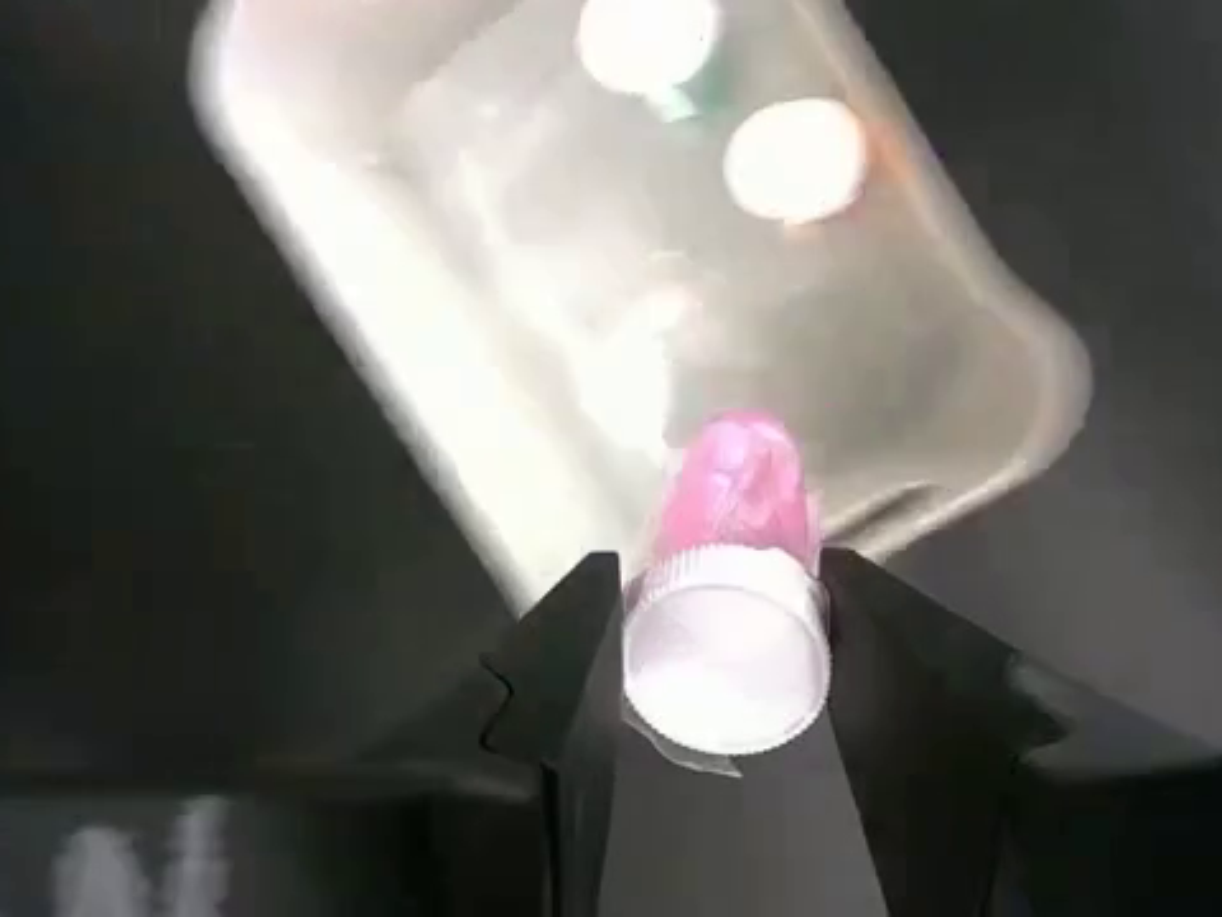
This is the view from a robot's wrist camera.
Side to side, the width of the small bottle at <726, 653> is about 2.1cm.
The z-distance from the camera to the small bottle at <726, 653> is 9.5cm.
